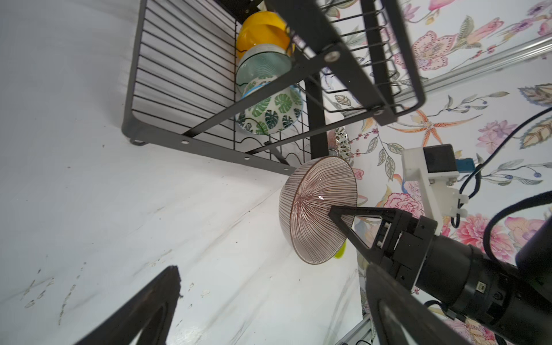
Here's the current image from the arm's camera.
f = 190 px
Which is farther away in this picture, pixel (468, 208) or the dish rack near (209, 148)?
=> pixel (468, 208)
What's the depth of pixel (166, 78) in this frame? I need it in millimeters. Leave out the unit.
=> 281
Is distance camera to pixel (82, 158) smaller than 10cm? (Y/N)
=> N.
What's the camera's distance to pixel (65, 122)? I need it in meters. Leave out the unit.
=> 0.200
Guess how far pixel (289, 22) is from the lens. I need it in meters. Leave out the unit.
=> 0.103
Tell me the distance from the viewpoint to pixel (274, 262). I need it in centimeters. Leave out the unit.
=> 38.8
